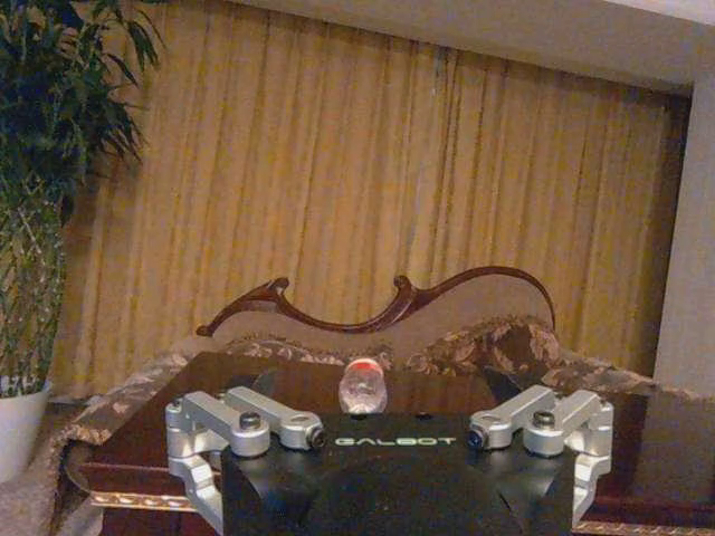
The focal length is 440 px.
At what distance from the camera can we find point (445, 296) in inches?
83.20

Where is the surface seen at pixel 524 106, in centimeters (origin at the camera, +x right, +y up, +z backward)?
(103.0, 103.5, -270.5)

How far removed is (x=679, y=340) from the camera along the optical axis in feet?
7.586

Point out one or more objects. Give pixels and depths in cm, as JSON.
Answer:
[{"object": "bottle", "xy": [361, 388], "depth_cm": 59.2}]

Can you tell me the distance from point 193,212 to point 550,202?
2.143m

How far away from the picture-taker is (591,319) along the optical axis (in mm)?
2824

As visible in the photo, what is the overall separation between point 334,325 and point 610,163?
2.109 metres

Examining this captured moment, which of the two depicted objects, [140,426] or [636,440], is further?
[636,440]

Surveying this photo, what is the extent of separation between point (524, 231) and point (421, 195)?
701 mm

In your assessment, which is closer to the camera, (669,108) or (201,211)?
(201,211)

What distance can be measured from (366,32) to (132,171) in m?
1.534

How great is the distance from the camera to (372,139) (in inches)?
100.62

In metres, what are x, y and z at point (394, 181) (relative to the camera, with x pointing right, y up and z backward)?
(0.216, 0.542, -2.580)

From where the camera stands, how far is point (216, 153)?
2.438 metres

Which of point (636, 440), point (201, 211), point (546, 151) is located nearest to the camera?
point (636, 440)

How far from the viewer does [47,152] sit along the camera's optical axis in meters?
1.687

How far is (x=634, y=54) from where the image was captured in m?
2.301

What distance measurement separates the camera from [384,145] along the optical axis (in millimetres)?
2567
